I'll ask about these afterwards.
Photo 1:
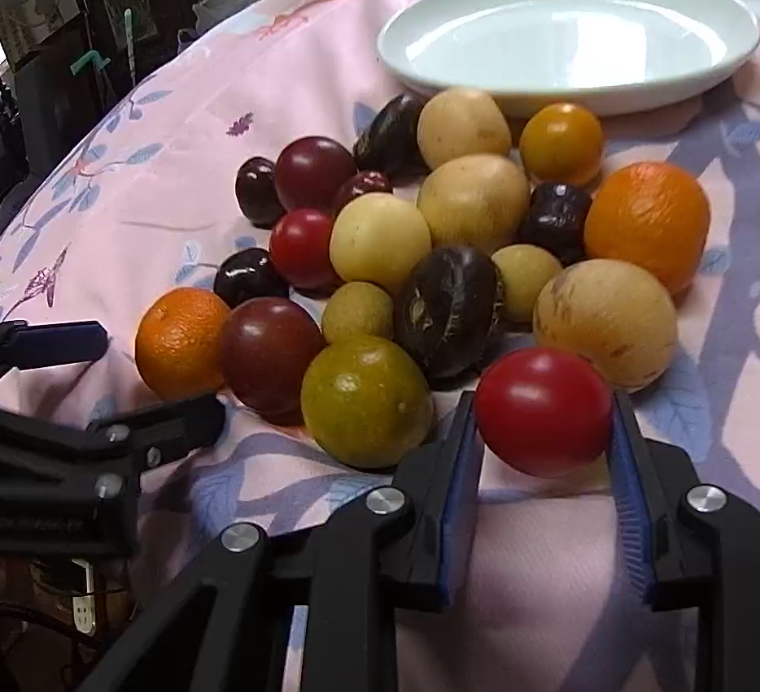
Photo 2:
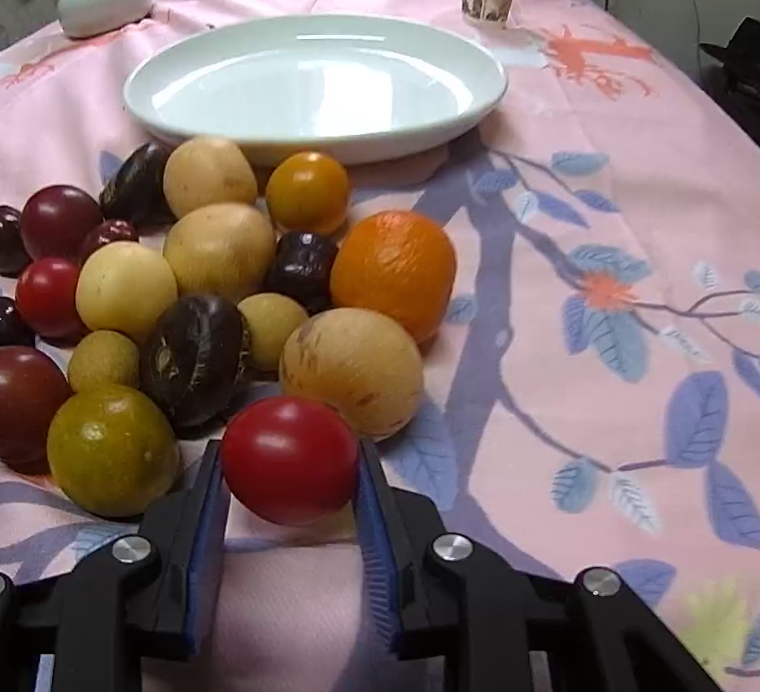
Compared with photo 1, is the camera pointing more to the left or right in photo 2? Right.
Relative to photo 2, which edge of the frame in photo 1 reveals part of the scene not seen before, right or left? Left.
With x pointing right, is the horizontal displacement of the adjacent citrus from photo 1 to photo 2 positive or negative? Negative.
